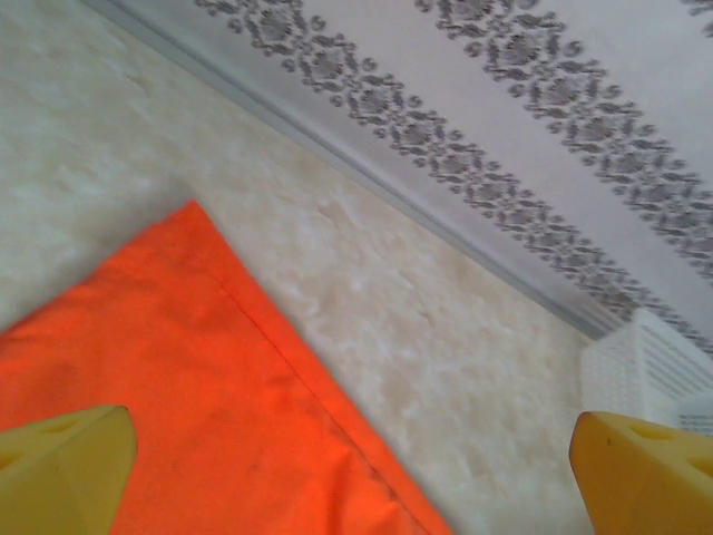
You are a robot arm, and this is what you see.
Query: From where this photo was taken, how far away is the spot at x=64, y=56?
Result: 0.355 meters.
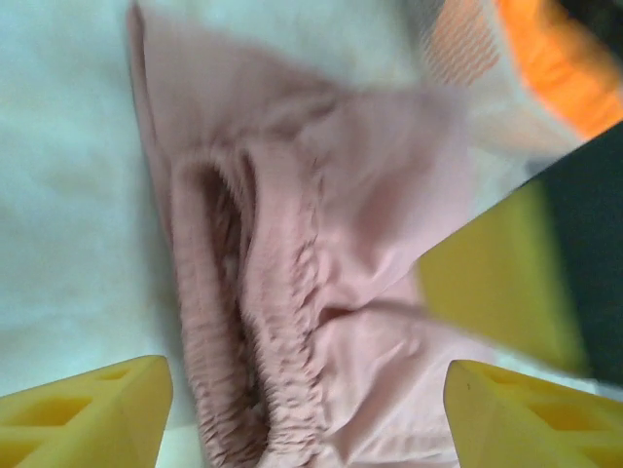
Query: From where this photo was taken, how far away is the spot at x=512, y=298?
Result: 0.073 meters.
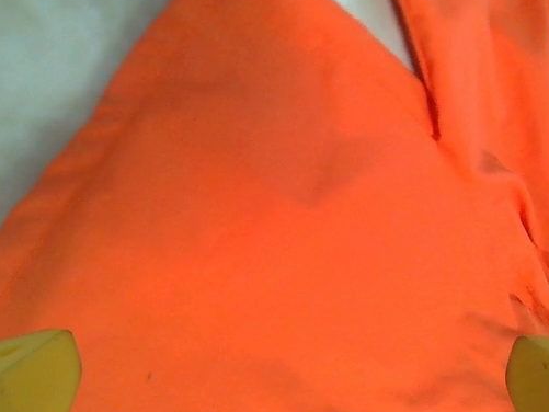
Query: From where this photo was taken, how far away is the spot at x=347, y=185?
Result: 0.266 meters.
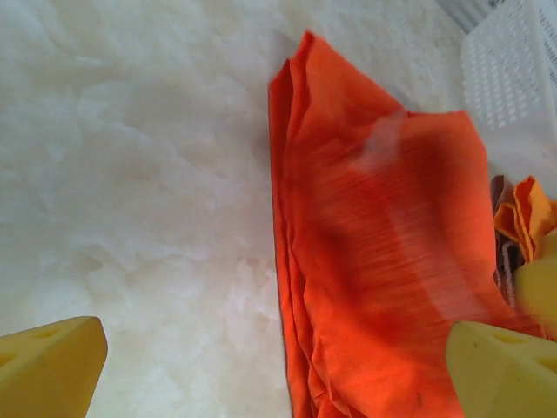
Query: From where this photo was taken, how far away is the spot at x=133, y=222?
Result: 0.182 meters.
